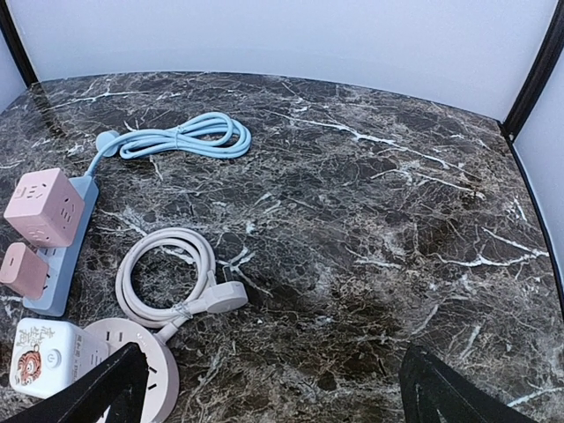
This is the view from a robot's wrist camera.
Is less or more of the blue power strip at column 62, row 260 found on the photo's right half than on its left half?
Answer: less
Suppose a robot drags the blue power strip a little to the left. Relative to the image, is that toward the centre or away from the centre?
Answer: away from the centre
